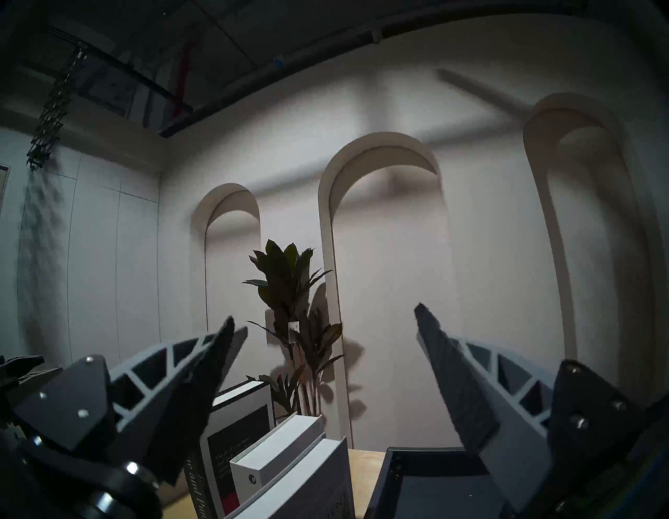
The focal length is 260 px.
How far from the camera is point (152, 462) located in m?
0.056

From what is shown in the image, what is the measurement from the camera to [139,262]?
83.38 inches

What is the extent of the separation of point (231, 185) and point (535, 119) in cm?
232.1

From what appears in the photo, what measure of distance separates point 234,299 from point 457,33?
2.670 meters

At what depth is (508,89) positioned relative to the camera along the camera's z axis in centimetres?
131.7

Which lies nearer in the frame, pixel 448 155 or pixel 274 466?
pixel 274 466

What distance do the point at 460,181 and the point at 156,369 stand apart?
1612 millimetres

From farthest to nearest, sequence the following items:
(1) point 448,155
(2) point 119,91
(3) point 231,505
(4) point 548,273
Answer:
1. (2) point 119,91
2. (1) point 448,155
3. (4) point 548,273
4. (3) point 231,505

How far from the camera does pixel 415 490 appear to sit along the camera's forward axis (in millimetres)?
357

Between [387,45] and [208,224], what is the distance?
2144 mm

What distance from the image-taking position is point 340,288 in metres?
1.810

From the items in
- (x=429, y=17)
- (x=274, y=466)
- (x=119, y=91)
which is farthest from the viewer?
(x=119, y=91)

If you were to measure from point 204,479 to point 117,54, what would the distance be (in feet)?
15.071

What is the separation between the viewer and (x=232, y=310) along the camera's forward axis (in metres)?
2.138

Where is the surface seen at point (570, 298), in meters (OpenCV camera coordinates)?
(1.380, 0.219, 1.256)

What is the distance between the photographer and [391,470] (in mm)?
373

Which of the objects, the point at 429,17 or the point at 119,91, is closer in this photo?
the point at 429,17

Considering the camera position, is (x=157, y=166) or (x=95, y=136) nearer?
(x=95, y=136)

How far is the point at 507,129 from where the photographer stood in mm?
1309

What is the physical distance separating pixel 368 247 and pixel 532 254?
0.966 m

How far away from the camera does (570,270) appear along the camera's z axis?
4.166ft

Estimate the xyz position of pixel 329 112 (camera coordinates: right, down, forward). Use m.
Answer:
(-0.009, -1.081, 1.776)

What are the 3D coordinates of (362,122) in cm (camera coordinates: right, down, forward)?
(21.5, -94.0, 166.5)
